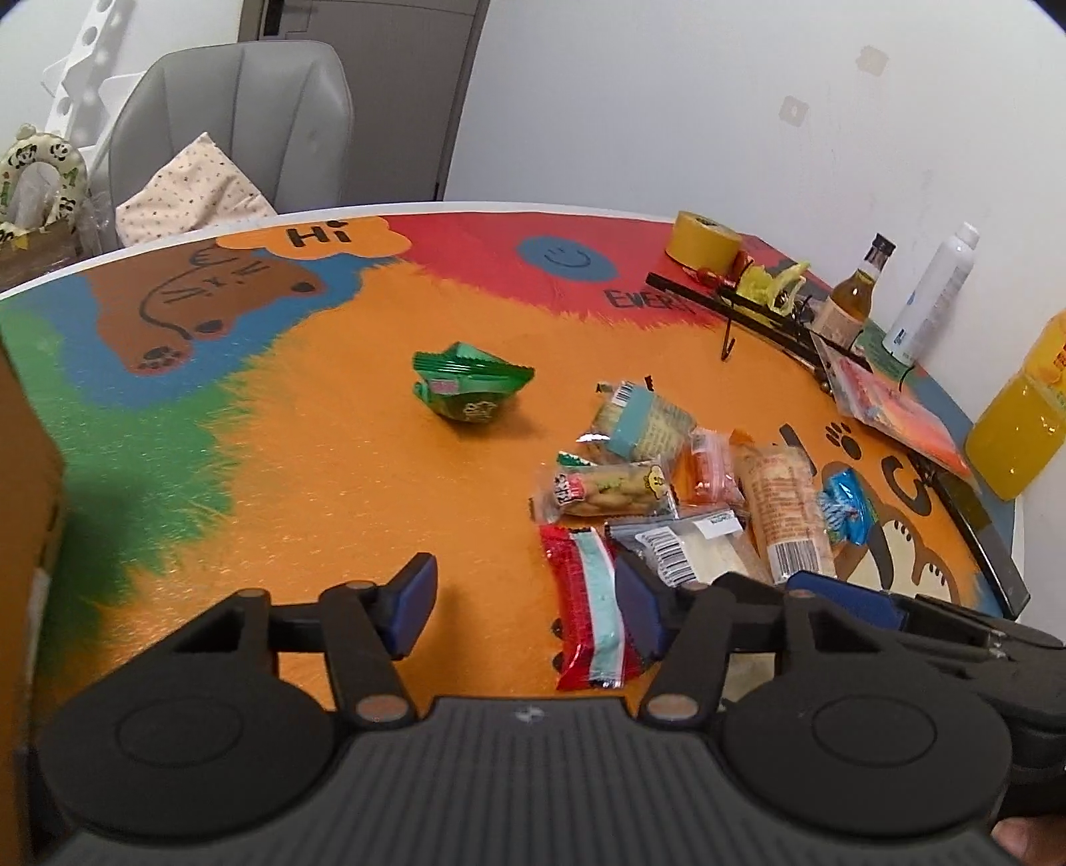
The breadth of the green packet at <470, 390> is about 1.8 inches.
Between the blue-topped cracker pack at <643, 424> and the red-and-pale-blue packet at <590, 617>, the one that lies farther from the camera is the blue-topped cracker pack.
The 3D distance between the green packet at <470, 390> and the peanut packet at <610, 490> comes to 3.0 inches.
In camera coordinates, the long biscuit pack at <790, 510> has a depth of 8.5 inches.
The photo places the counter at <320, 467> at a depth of 8.3 inches.
